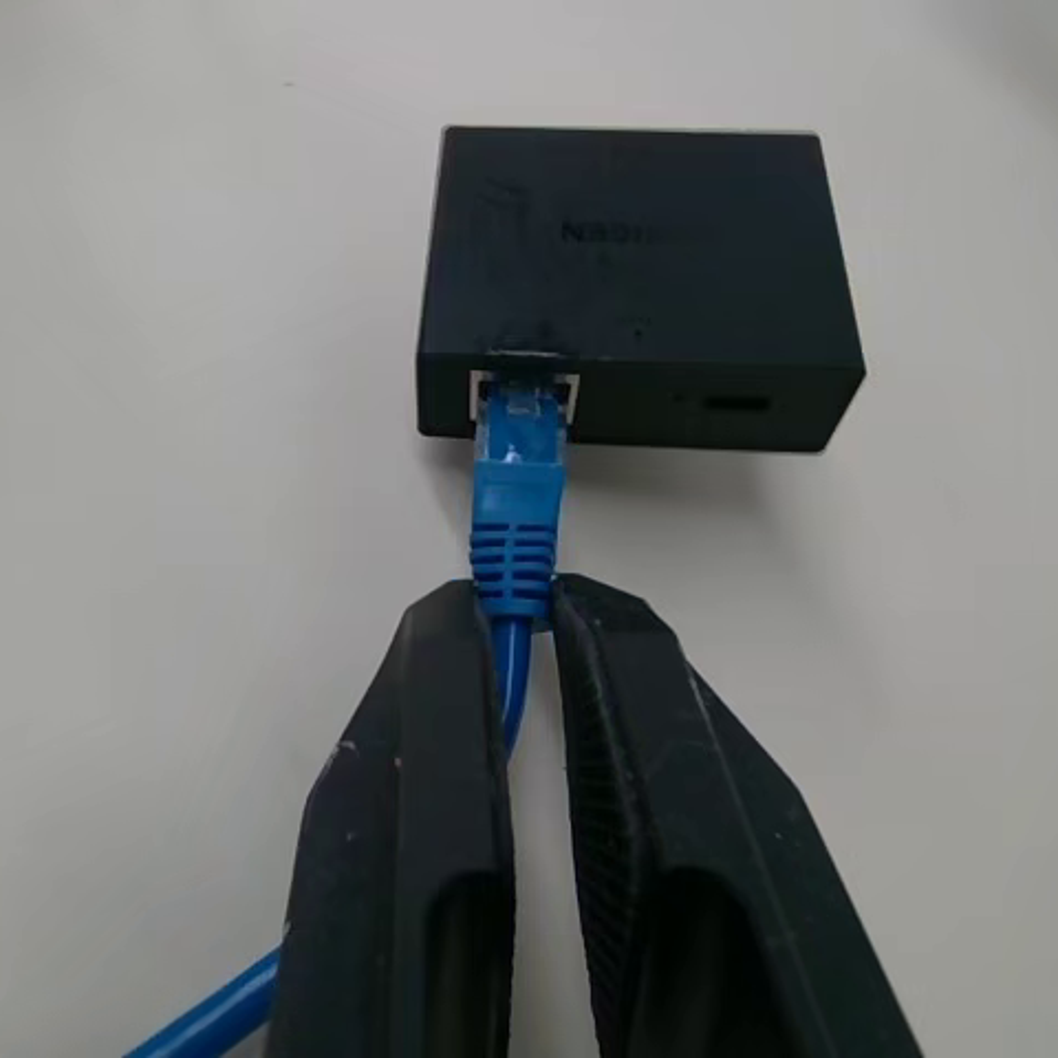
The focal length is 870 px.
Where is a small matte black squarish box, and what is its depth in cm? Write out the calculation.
Pixel: (638, 281)
Edges: (426, 277), (848, 295)
Apparent span = √((848 - 426)² + (295 - 277)²) = 422 px
Real span ≈ 5.1 cm
Distance = focal length · real span / apparent span = 870 · 5.1 / 422 = 10.5 cm
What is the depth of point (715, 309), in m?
0.101
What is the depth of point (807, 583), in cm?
11.3
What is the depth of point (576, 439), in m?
0.111
